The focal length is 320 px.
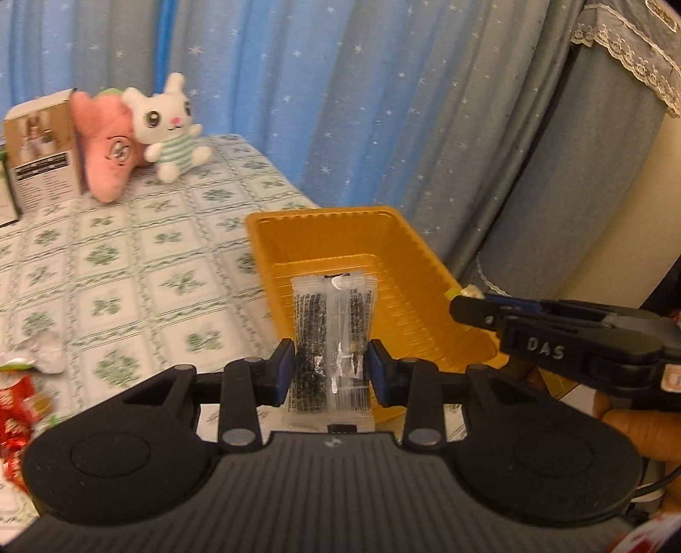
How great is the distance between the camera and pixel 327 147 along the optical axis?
0.87 meters

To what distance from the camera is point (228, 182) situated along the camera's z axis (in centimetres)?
52.8

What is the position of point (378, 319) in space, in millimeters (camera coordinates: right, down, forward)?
(55, 61, 377)

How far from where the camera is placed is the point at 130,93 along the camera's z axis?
0.39 m

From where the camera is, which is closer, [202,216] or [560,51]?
[202,216]

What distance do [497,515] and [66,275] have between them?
46.0 cm

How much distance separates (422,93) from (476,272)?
0.73 metres

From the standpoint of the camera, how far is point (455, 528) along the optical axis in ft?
0.12

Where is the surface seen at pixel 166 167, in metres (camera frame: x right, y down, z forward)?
(-0.280, -0.172, 0.467)

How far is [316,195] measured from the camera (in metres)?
0.97

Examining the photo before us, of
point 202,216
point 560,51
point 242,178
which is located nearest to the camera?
point 202,216

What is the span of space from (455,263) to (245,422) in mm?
1381

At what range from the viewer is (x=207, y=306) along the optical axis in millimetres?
337

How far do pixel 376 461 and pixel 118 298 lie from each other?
0.36m

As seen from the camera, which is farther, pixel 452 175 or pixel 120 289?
pixel 452 175

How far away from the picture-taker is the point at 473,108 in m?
0.88

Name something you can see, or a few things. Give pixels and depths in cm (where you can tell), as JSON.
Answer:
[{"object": "plush rabbit", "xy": [168, 128], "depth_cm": 44.2}, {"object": "crumpled silver wrapper", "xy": [47, 351]}, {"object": "orange tray", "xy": [341, 221], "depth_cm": 41.5}]

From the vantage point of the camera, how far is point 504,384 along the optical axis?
80 mm
